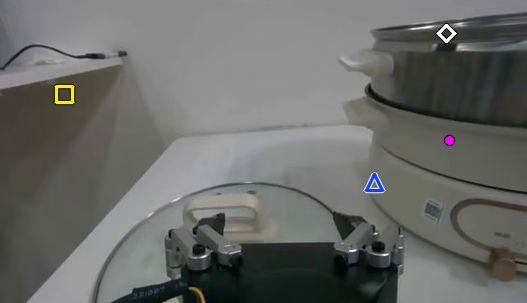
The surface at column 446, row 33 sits 21.1 centimetres from the camera.
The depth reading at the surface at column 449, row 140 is 23.8 centimetres.
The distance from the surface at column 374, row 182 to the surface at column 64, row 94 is 74.9 centimetres.
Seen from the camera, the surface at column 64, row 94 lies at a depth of 67.4 centimetres.
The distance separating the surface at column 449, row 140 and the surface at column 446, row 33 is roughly 9.0 centimetres.
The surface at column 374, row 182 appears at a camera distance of 35.2 centimetres.
